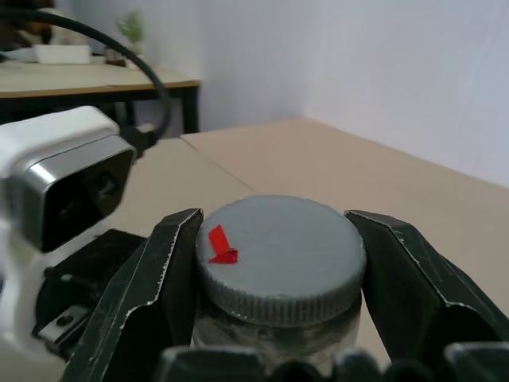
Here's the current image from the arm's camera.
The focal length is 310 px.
Q1. Please say whether the grey lid is narrow enough for gripper fingers that open to 20 mm. Return JSON.
A1. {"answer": false}

Q2. Using the wrist camera's axes, express the position of the grey lid at (296, 276) relative to the red strip at (227, 255) as left/right, up/down and forward/back distances. In mm, please. Use signs: + is left and down and forward. Return JSON.
A2. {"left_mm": -17, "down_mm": 4, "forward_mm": -6}

